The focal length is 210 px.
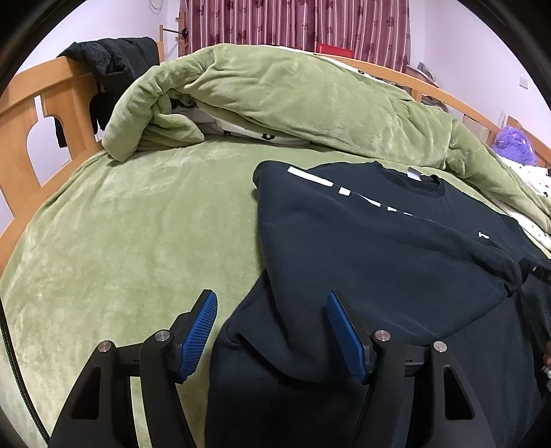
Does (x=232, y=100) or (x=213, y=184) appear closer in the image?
(x=213, y=184)

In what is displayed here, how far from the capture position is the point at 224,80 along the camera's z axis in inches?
13.05

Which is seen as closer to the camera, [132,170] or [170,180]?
[170,180]

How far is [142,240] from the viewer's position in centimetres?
21.7

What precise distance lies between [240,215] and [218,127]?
0.306 metres

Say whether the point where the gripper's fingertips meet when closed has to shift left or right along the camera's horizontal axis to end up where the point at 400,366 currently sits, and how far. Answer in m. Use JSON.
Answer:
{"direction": "right", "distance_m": 0.045}

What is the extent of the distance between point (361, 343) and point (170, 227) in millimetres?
232

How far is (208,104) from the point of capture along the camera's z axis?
38.2 centimetres

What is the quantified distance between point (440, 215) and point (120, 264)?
44.1cm

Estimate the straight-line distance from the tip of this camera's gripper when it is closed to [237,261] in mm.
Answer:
78

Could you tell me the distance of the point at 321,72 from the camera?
1.273ft

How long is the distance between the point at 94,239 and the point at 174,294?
0.171 m

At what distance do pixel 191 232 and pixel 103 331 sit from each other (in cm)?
14.4

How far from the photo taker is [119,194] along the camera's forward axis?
0.963 feet

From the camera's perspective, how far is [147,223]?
23.8cm

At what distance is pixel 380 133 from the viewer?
39.0 cm

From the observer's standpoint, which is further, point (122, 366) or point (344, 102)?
point (344, 102)

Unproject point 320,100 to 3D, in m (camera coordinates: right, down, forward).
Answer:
(0.103, -0.297, 0.376)

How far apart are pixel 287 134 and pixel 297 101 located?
77 millimetres

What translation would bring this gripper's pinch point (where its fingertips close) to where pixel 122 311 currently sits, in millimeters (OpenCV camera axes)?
(-137, 32, 21)

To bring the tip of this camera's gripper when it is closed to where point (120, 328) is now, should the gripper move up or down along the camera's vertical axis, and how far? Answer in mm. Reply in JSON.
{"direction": "down", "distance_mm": 44}

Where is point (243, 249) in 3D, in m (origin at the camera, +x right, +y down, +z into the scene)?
(-0.028, 0.010, 0.210)

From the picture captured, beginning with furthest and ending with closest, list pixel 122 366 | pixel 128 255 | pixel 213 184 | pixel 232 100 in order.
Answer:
pixel 232 100, pixel 213 184, pixel 128 255, pixel 122 366

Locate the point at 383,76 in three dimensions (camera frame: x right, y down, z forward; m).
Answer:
(0.432, -0.632, 0.556)

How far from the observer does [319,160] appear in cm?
36.8

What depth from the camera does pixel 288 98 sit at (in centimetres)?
36.8

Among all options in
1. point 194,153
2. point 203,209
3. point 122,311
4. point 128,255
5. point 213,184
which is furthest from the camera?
point 194,153
